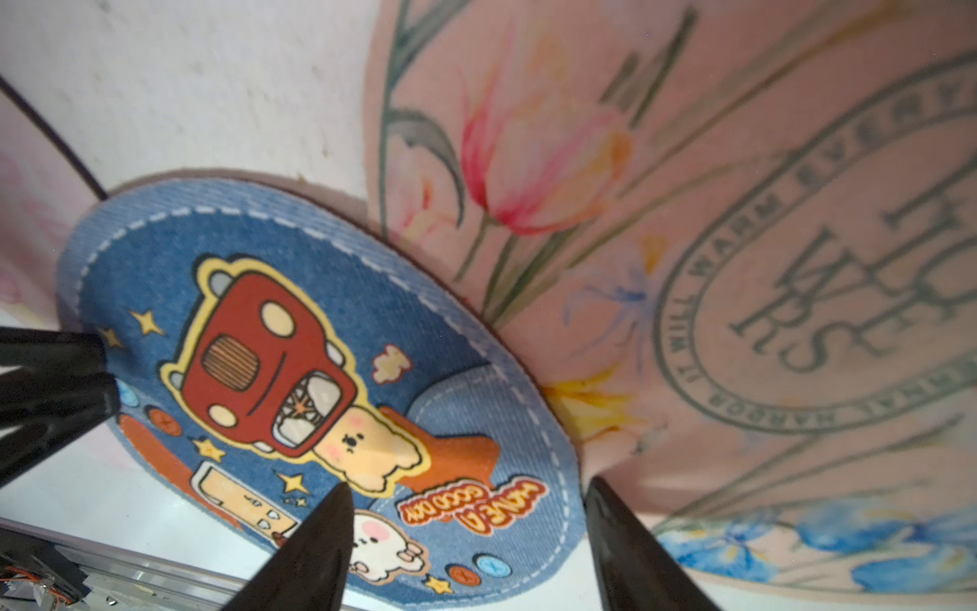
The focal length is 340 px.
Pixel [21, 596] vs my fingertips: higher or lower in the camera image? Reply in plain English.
Pixel [21, 596] is lower in the camera image.

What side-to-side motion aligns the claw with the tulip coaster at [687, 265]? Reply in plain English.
3.9 centimetres to the right, approximately.

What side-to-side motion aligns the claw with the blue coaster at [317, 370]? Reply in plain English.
4.7 centimetres to the left, approximately.

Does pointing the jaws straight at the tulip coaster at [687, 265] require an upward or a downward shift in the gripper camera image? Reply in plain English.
Up, in its own frame.

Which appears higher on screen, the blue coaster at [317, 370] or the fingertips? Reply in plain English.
The blue coaster at [317, 370] is higher in the picture.

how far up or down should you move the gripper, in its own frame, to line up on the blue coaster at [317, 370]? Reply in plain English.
That's 2.7 centimetres up, gripper frame.

